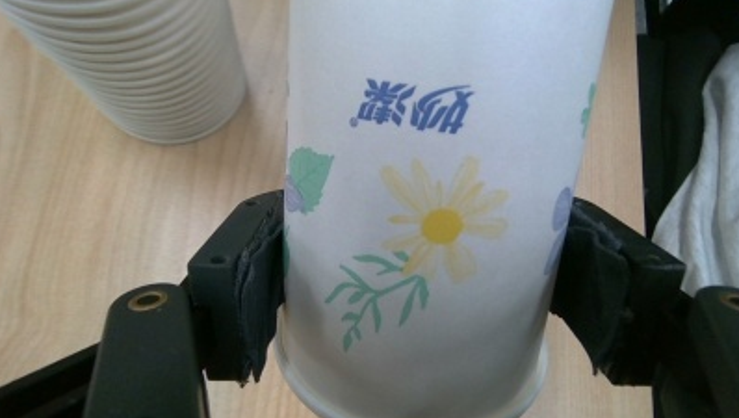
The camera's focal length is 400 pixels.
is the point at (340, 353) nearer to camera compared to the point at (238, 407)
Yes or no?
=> Yes.
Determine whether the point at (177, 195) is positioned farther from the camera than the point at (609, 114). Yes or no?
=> No.
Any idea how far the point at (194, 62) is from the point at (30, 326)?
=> The distance is about 13.4 cm.
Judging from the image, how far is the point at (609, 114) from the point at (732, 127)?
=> Just about 7.1 cm.
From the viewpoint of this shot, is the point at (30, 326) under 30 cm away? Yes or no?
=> Yes.
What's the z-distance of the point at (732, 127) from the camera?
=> I'd say 24.1 cm.
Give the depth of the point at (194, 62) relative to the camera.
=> Around 15.6 cm.
